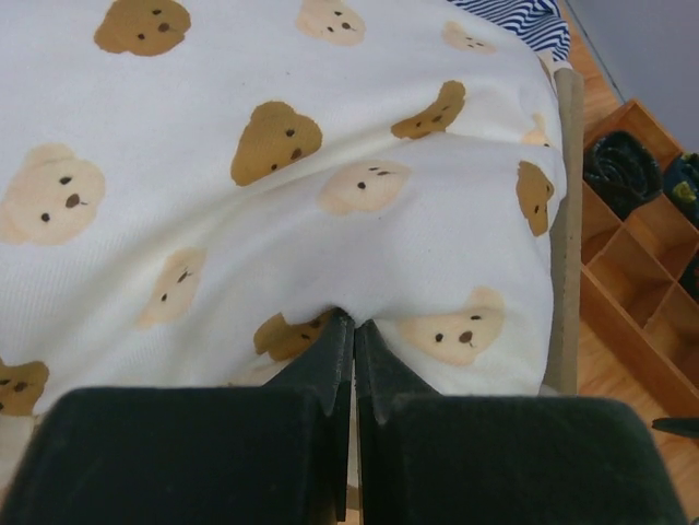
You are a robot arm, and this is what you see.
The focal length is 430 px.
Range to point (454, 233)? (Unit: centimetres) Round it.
Maybe 15 cm.
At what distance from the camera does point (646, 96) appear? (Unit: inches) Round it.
Estimated at 25 in.
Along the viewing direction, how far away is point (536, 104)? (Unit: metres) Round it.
Somewhere near 0.24 m.
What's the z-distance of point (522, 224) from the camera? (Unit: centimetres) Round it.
17 cm.
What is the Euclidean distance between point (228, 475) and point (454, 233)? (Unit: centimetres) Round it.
They're about 13 cm apart.
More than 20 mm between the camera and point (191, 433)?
yes
